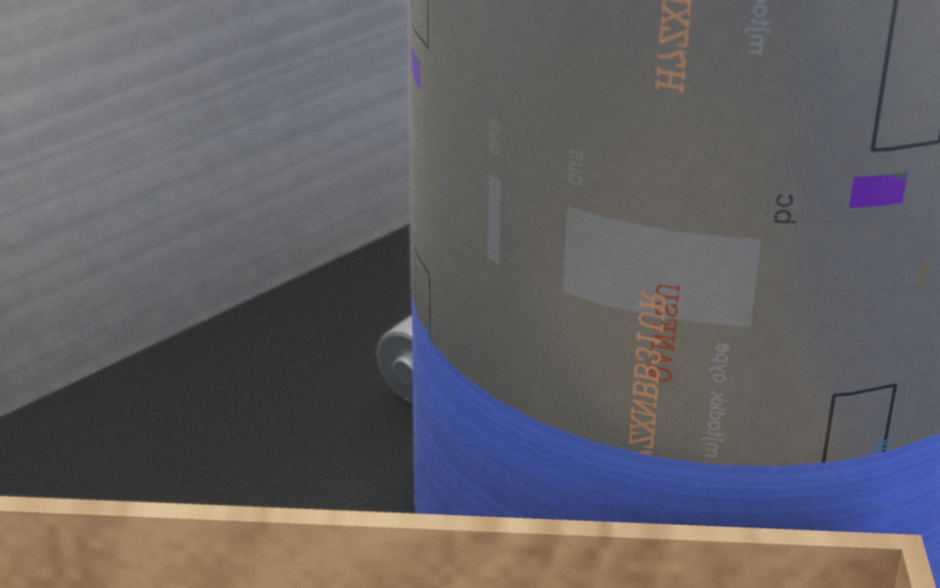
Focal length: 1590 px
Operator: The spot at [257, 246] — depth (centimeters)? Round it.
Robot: 30 cm
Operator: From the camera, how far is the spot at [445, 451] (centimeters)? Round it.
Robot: 22 cm
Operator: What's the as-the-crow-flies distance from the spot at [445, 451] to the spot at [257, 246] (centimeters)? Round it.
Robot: 9 cm
